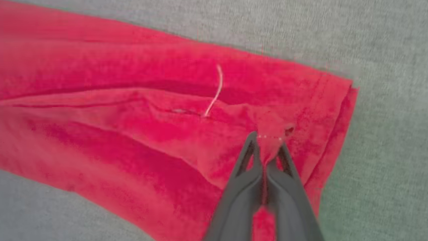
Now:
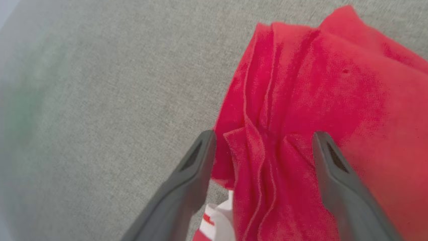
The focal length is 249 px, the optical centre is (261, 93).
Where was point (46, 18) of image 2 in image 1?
out of view
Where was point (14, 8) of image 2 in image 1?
out of view
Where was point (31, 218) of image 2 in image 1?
out of view
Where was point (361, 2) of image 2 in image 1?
out of view
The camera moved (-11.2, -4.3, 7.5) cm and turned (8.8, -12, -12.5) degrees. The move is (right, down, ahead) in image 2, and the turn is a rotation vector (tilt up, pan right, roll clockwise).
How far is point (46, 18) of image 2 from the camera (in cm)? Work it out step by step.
Match in image 1: out of view, so can't triangulate
Estimated depth ≈ 32.0 cm
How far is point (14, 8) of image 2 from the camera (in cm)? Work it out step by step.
Match in image 1: out of view, so can't triangulate
Estimated depth ≈ 40.3 cm
